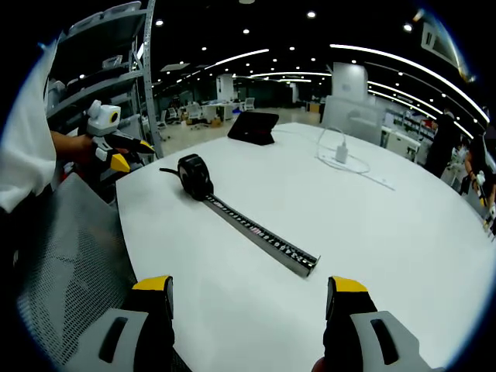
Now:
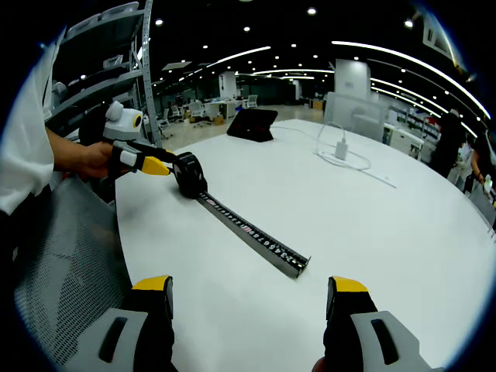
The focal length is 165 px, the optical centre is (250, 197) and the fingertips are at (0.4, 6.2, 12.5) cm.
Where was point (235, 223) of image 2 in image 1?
[245, 225]
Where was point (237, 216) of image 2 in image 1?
[246, 218]
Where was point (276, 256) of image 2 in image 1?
[287, 256]
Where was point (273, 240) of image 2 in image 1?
[283, 241]
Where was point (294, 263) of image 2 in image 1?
[305, 262]
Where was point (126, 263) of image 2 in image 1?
[132, 265]
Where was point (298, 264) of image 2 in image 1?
[308, 263]
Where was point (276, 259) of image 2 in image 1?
[287, 259]
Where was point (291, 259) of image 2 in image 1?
[302, 259]
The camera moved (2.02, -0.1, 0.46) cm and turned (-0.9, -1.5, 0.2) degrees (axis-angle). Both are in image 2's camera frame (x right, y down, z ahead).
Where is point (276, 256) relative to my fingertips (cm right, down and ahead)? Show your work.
In image 1: (287, 256)
Lens distortion: small
With the camera's turn undone = (287, 256) rotated by (0.9, 1.5, -0.2) degrees = (292, 253)
Shift in x = 292 − 276 = 16 px
Pixels from centre = 292 − 250 = 42 px
Depth = (focal length × move right − pixels from centre × move ahead) ÷ shift = (165 × 2.02 − 42 × 0.46) ÷ 16 = (333.3 − 19.32) ÷ 16 = 313.98 ÷ 16 = 19.6 cm
Right of the camera ≈ 3.3 cm
Down from the camera ≈ 7.4 cm
From the fingertips = (right, down, depth) − fingertips = (3.3, 7.4, 19.6) − (0.4, 6.2, 12.5) = (2.9, 1.2, 7.1) cm
Is that point where the fingertips would close? no
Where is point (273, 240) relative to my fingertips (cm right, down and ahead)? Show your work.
In image 1: (283, 241)
Lens distortion: small
With the camera's turn undone = (283, 241) rotated by (0.9, 1.5, -0.2) degrees = (288, 238)
Shift in x = 288 − 273 = 15 px
Pixels from centre = 288 − 250 = 38 px
Depth = (focal length × move right − pixels from centre × move ahead) ÷ shift = (165 × 2.02 − 38 × 0.46) ÷ 15 = (333.3 − 17.48) ÷ 15 = 315.82 ÷ 15 = 21.1 cm
Right of the camera ≈ 3.2 cm
Down from the camera ≈ 5.7 cm
From the fingertips = (right, down, depth) − fingertips = (3.2, 5.7, 21.1) − (0.4, 6.2, 12.5) = (2.8, -0.5, 8.6) cm
Is that point where the fingertips would close? no
